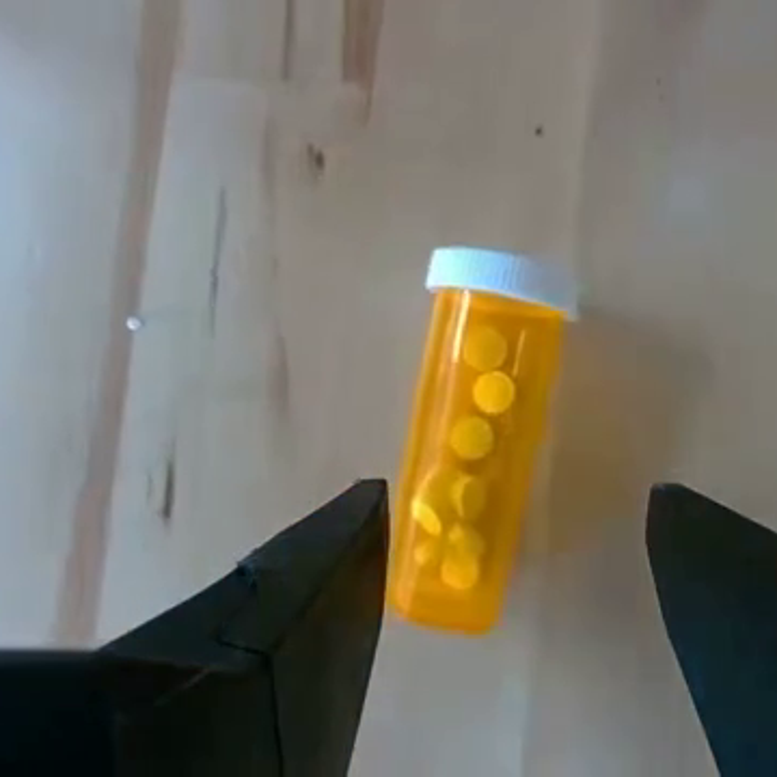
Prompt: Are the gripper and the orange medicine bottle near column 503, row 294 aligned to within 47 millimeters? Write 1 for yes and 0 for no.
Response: 1

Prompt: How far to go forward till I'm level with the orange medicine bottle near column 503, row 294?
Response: About 1.8 centimeters

